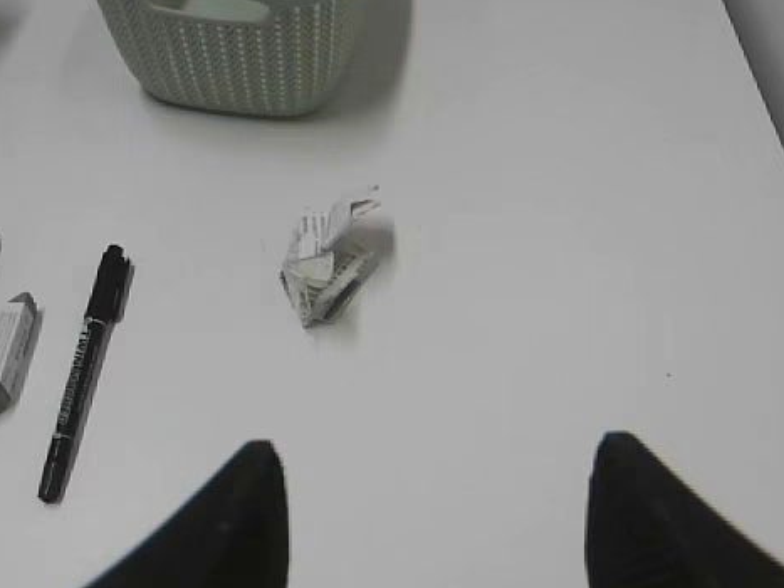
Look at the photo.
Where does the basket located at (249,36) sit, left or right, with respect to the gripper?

Left, I think.

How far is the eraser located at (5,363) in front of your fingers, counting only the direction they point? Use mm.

Approx. 236 mm.

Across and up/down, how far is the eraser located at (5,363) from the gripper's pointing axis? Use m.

It's 0.190 m left and 0.094 m down in the gripper's frame.

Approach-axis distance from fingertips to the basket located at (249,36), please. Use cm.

37.5 cm from the fingertips.

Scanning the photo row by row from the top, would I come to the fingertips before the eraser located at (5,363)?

No.

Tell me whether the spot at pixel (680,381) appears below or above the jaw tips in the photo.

In the photo, the spot at pixel (680,381) is above the jaw tips.

